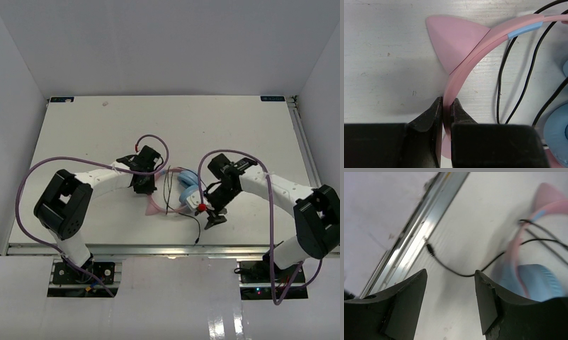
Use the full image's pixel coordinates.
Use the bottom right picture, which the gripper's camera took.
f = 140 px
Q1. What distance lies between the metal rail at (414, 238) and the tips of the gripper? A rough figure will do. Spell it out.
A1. Ten centimetres.

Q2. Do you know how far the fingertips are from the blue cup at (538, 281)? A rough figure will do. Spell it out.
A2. Ten centimetres.

